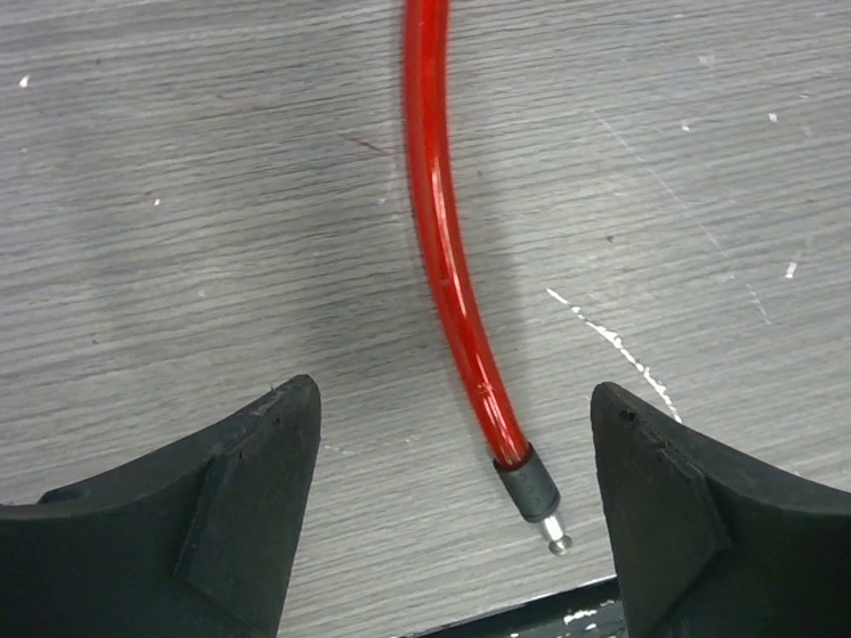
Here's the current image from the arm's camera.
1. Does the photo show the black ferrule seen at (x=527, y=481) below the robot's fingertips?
yes
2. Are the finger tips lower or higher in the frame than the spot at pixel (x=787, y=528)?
higher
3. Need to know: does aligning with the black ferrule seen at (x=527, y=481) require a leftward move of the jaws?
no
